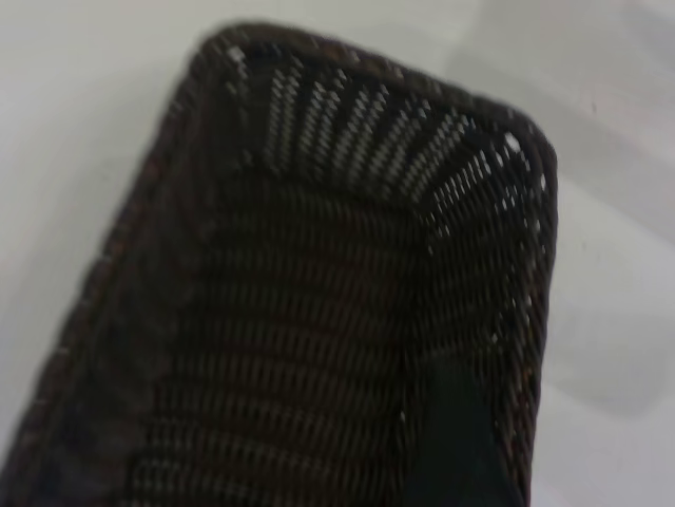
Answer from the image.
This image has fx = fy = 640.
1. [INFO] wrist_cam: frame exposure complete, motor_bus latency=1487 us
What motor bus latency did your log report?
The log reported a motor bus latency of 1487 us.
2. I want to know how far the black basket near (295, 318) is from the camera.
38.7 cm
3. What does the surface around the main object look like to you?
It is a plain, pale whitish-grey surface with some soft shadows.
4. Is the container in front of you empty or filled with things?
It looks empty.
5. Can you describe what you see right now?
I see a slightly blurry view into a dark, rectangular woven basket with rounded corners, against a pale background, with a dark shape near the bottom edge.
